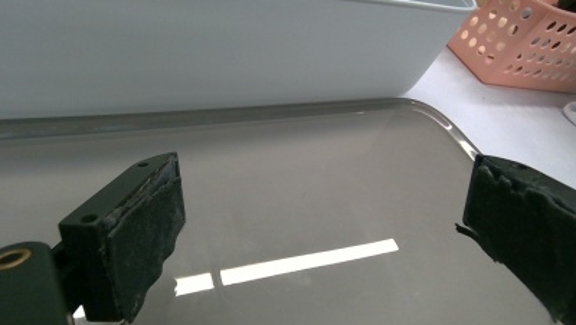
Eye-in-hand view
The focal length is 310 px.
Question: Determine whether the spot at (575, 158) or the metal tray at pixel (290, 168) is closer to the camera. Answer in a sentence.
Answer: That would be the metal tray at pixel (290, 168).

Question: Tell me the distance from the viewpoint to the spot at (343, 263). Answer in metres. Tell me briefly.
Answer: 0.145 metres from the camera.

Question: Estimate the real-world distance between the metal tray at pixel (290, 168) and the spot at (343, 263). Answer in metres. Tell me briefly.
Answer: Looks like 0.057 metres.

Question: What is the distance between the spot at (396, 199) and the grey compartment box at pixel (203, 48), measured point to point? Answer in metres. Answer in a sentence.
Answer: I get 0.131 metres.

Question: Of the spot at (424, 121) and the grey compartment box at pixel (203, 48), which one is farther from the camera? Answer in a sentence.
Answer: The more distant is the spot at (424, 121).

